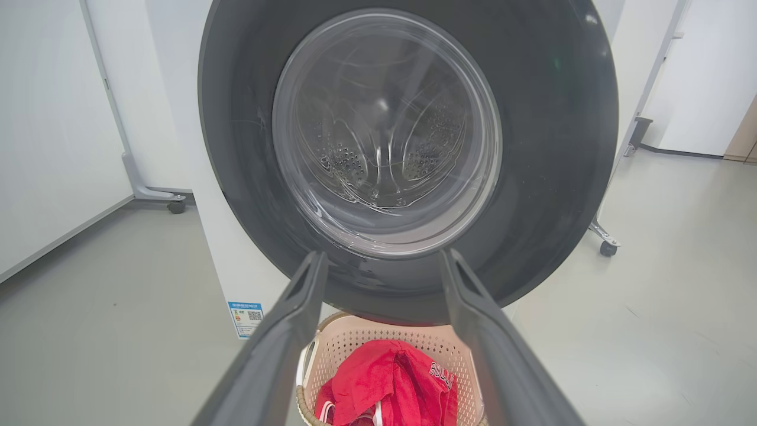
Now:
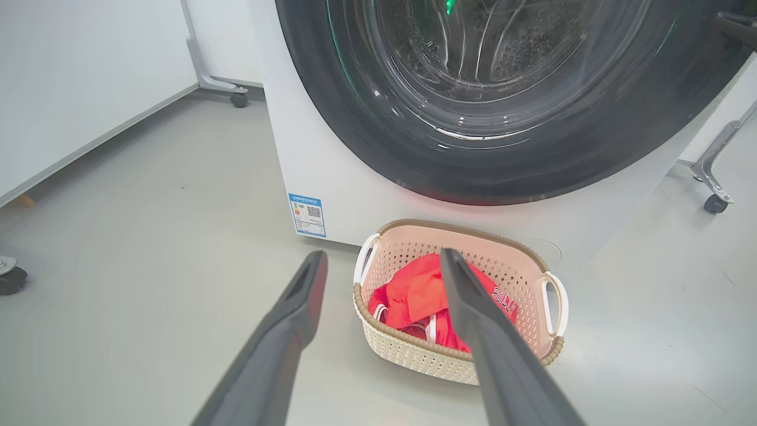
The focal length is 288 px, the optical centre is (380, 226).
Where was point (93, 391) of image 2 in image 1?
out of view
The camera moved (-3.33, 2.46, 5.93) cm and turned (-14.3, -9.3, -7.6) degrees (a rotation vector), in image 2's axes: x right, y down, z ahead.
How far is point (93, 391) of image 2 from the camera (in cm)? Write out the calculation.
In image 1: out of view, so can't triangulate
Depth by eye ≈ 32.5 cm
